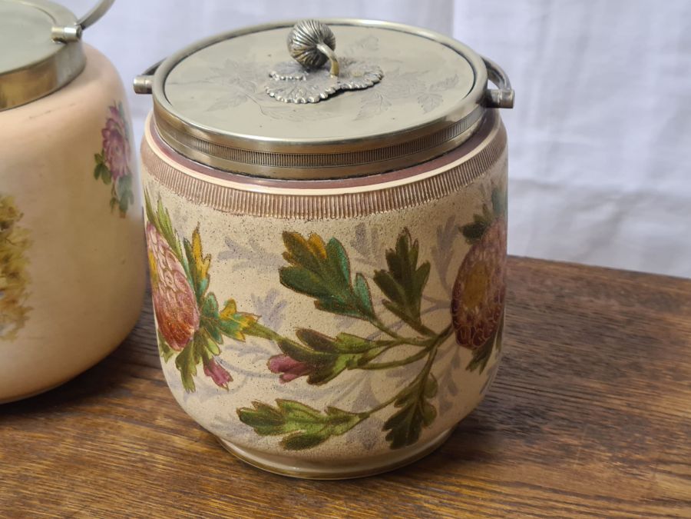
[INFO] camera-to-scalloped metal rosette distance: 57.9 centimetres.
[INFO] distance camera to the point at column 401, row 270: 55.0 centimetres.
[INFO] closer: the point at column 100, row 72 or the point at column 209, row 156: The point at column 209, row 156.
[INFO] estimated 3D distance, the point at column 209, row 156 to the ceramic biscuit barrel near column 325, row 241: 5.2 centimetres.
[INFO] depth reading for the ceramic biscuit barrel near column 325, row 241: 54.0 centimetres.
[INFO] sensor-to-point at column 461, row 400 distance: 59.4 centimetres.
